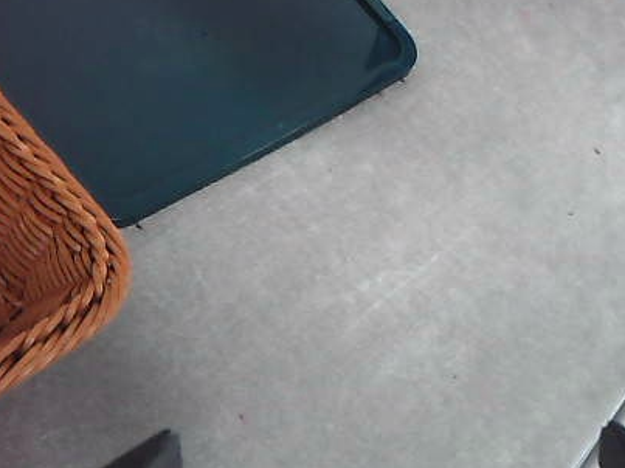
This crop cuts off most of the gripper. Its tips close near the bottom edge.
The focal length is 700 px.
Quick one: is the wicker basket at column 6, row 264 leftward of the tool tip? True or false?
true
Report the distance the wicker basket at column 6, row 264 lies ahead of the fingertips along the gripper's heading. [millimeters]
186mm forward.
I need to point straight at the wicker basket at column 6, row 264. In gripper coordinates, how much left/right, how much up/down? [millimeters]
169mm left and 32mm down.
